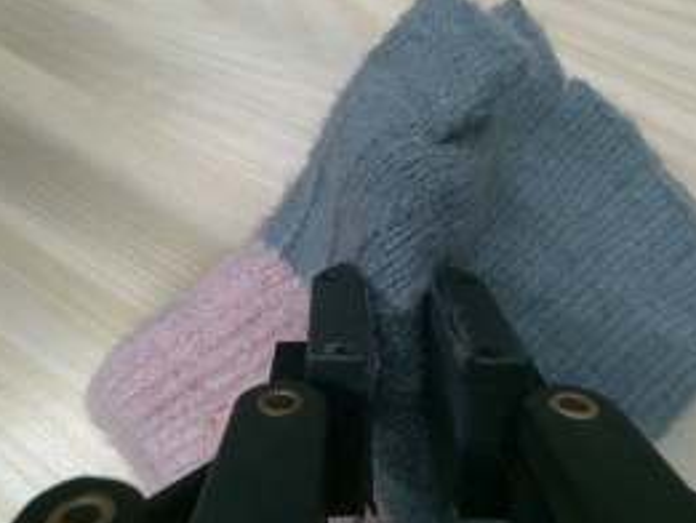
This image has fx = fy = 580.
How do the point at x=220, y=252 and the point at x=390, y=209 compare, which is closer to the camera? -> The point at x=390, y=209
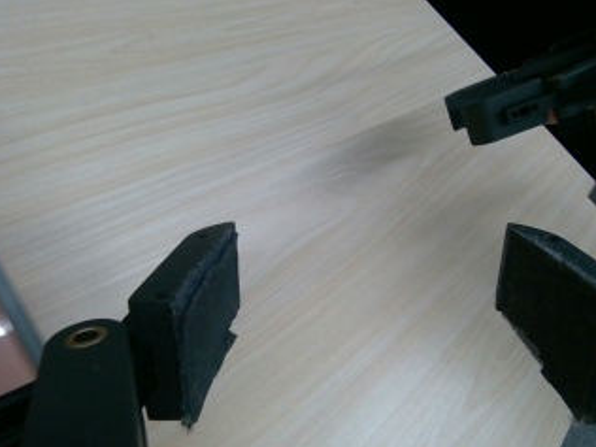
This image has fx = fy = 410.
How do the point at x=261, y=168 and the point at x=470, y=166 compare, which is closer to the camera? -> The point at x=261, y=168
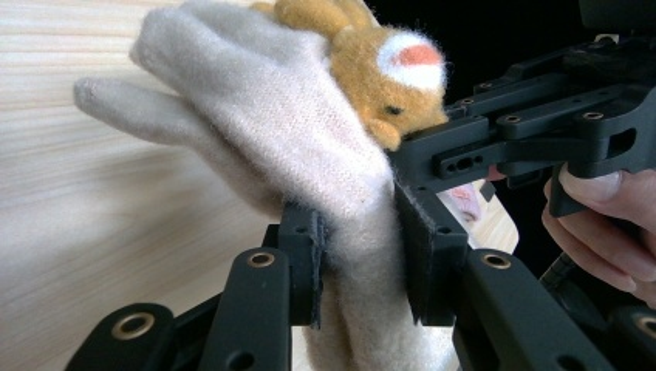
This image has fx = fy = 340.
How do the point at x=141, y=296 and the point at x=225, y=167 compare, which is closer to the camera? -> The point at x=225, y=167
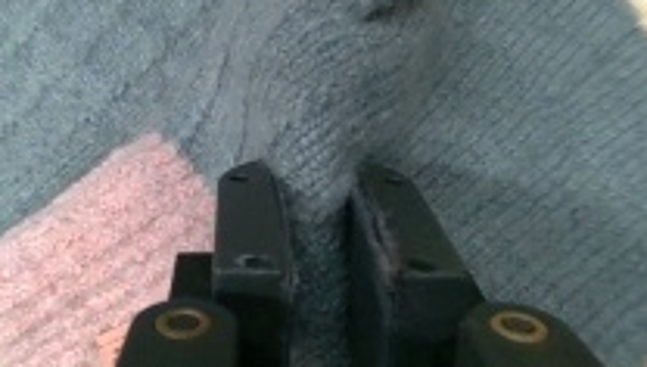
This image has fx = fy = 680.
How do the point at x=82, y=287 and the point at x=552, y=353 compare, which is closer to the camera? -> The point at x=552, y=353
